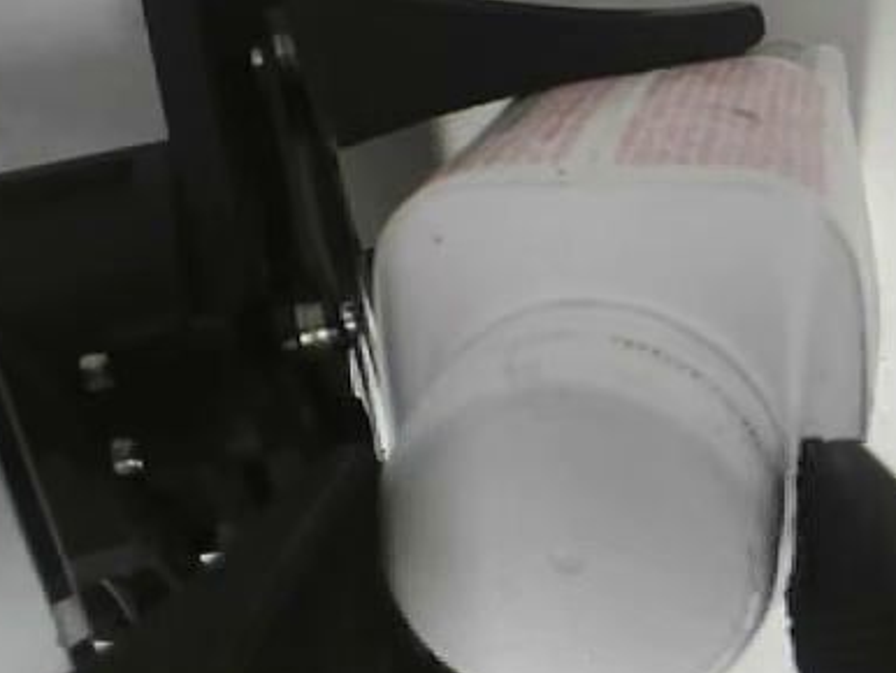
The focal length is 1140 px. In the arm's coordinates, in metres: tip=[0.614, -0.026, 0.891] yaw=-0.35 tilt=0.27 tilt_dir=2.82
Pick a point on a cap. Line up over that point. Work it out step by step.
Cap: at (576, 565)
Spot straight below the gripper: (591, 528)
Offset right in the image: about 0.002 m
Offset up in the image: about 0.008 m (measured parallel to the ground, though from here the point appears below the landing spot)
Image right, in the arm's axes = (cos(yaw), sin(yaw)) = (cos(-0.35), sin(-0.35)) = (0.939, -0.343)
Image up, in the arm's axes = (-sin(yaw), cos(yaw)) = (0.343, 0.939)
Move = offset right * image right + offset up * image up = 0.002 * (0.939, -0.343) + 0.008 * (0.343, 0.939) = (0.005, 0.007) m
New position = tip + move = (0.614, -0.026) + (0.005, 0.007) = (0.619, -0.019) m
Distance to move = sqrt(0.005^2 + 0.007^2) = 0.009 m
Lined up before moving (within 0.02 m)? 0.009 < 0.02, so yes
